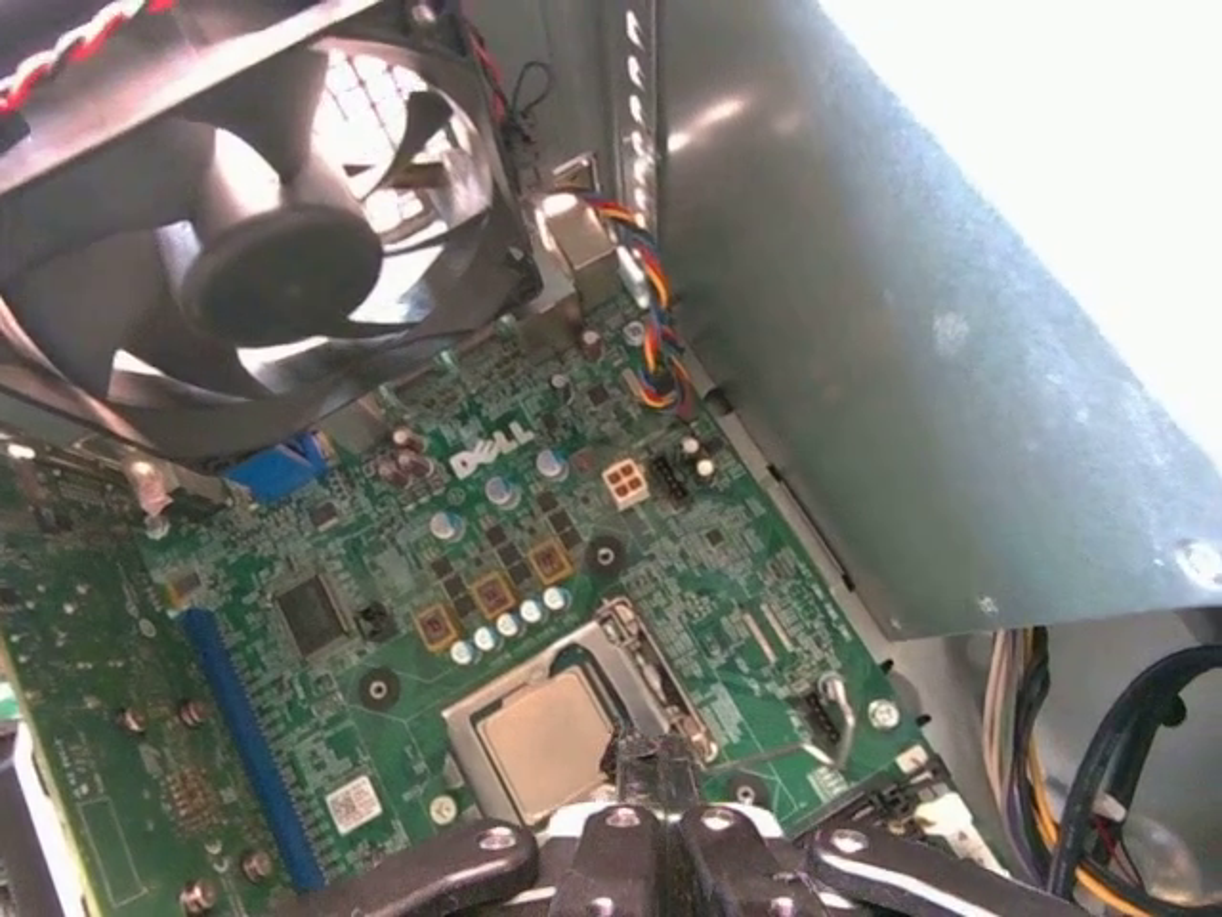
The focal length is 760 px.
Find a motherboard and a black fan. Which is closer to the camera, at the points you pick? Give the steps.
Motherboard: pixel (277, 692), depth: about 22.2 cm
Black fan: pixel (205, 239), depth: about 12.7 cm
Depths: 12.7 < 22.2
Answer: black fan
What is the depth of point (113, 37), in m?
0.097
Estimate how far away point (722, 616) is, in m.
0.220
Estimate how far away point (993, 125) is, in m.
0.093
